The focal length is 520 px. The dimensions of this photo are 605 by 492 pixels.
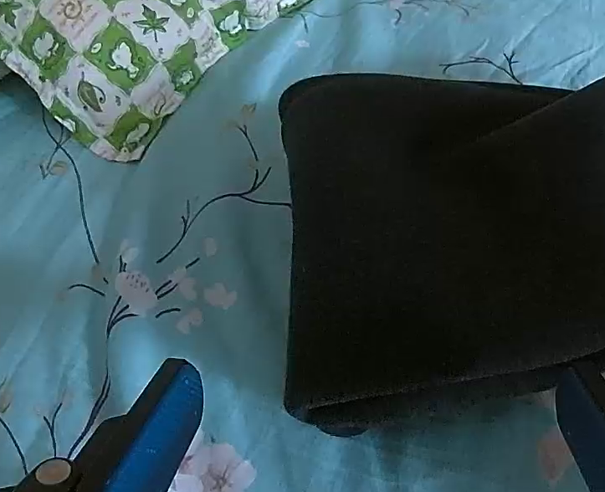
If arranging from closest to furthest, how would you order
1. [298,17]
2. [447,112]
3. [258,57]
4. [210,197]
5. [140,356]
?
[447,112], [140,356], [210,197], [258,57], [298,17]

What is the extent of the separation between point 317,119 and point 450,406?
126mm

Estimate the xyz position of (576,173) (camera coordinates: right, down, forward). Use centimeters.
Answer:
(9.6, -2.5, 16.1)

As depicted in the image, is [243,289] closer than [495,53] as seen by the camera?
Yes

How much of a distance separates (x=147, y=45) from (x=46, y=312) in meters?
0.203

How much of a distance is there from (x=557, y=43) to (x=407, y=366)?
30.6cm

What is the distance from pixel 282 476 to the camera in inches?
6.99

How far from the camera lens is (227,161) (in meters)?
0.305

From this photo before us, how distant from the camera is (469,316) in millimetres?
146

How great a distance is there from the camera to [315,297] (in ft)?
0.535

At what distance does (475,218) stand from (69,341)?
197 millimetres

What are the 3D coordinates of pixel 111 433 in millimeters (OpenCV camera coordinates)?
(-38, 36, 90)

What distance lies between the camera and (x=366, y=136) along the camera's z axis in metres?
0.198

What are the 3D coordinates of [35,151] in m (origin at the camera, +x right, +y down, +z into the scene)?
(-0.208, -0.069, 0.354)

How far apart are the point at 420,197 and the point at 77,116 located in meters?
0.276

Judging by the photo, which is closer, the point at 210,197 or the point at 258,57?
the point at 210,197

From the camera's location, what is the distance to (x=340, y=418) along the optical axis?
15.6 centimetres

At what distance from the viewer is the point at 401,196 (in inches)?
6.96

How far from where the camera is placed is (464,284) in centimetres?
15.2

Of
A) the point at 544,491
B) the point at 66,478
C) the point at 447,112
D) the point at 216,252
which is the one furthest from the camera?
the point at 216,252

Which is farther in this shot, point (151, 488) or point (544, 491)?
point (544, 491)

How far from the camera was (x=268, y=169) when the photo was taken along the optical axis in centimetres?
29.5

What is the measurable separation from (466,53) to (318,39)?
0.391ft
